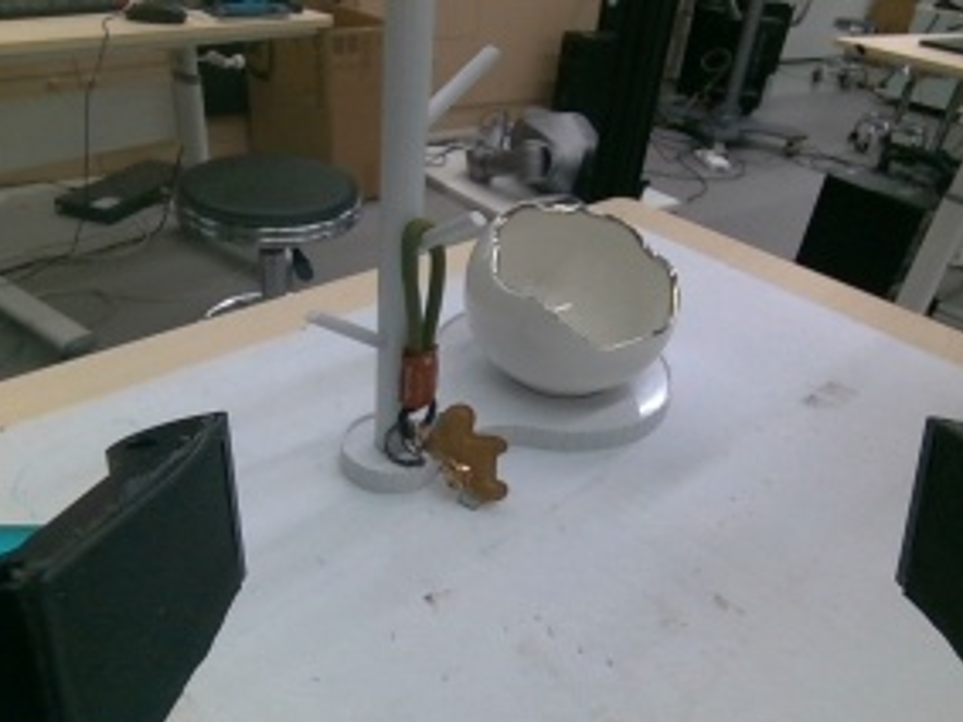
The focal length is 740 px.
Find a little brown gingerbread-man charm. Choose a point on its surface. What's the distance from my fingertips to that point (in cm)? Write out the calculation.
Where the fingertips would meet: at (564, 450), depth ≈ 11.2 cm
Little brown gingerbread-man charm: at (467, 451), depth ≈ 40.3 cm
Ahead = object depth - fingertip depth = 40.3 - 11.2 = 29.1 cm
Right of the fingertips ≈ -2.5 cm
Down from the fingertips ≈ 1.8 cm
Distance = √(ahead² + right² + down²) = √(29.1² + (-2.5)² + 1.8²) = 29.3 cm
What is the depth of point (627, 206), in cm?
87.8
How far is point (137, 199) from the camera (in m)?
2.158
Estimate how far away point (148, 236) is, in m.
2.056
